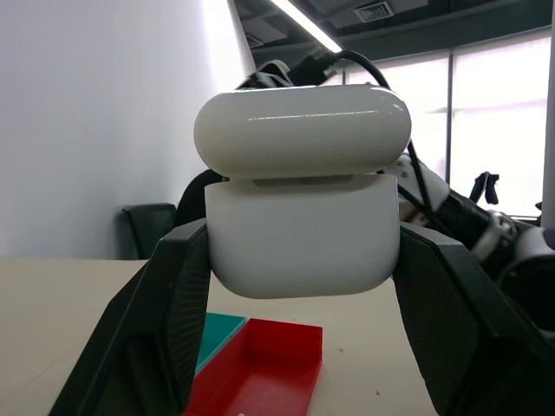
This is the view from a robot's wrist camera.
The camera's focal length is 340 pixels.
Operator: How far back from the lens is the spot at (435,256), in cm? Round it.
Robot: Roughly 7 cm
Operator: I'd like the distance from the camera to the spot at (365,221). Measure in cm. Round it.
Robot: Roughly 9 cm
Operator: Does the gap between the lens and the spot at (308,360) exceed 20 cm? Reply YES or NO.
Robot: YES
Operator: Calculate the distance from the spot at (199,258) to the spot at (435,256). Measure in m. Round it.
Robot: Roughly 0.05 m
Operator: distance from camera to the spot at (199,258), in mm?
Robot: Roughly 85 mm
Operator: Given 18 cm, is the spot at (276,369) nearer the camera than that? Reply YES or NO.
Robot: NO
